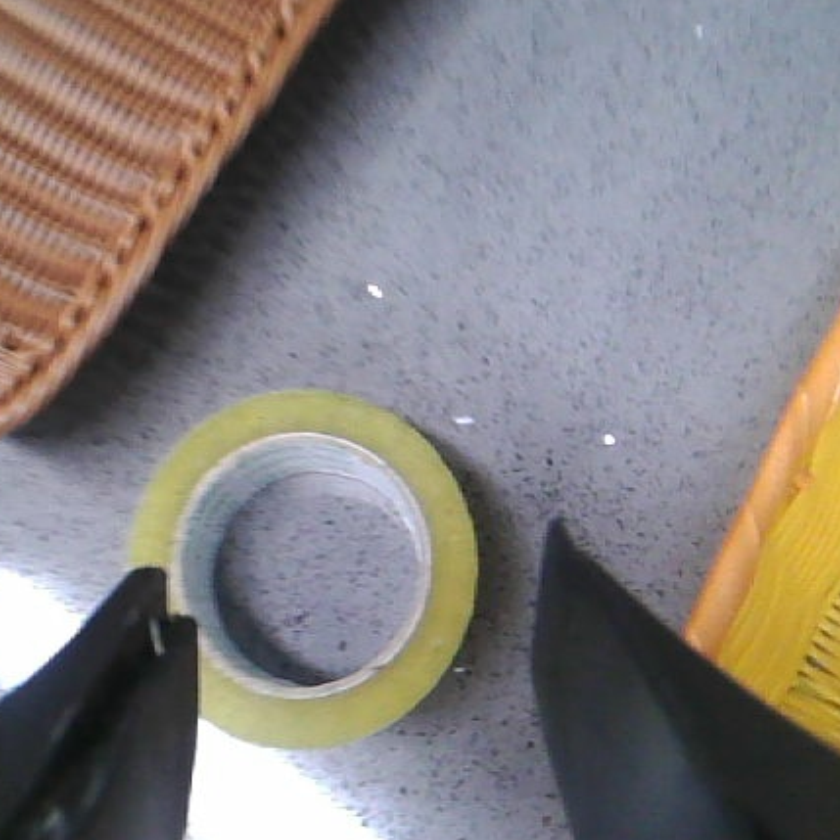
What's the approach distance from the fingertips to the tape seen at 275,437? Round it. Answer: Something like 19 cm.
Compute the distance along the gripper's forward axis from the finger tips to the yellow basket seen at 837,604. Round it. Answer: 17 cm forward.
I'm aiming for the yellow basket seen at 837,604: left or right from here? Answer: Looks like right.
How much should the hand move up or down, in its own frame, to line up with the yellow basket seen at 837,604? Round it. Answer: Move the gripper 11 cm down.
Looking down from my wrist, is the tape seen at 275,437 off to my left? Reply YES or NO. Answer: YES.
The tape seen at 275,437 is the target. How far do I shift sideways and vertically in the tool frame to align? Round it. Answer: Go 3 cm left and 6 cm down.
